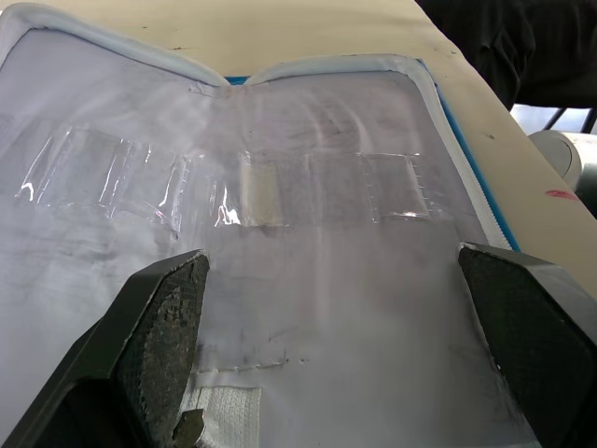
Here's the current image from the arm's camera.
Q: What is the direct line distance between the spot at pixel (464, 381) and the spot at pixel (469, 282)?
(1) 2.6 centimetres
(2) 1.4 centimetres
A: (1)
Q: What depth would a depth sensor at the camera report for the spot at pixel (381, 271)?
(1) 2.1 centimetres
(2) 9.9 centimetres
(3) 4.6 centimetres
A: (2)
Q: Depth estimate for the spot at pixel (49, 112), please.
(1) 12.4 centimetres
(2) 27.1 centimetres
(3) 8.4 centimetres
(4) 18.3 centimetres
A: (1)
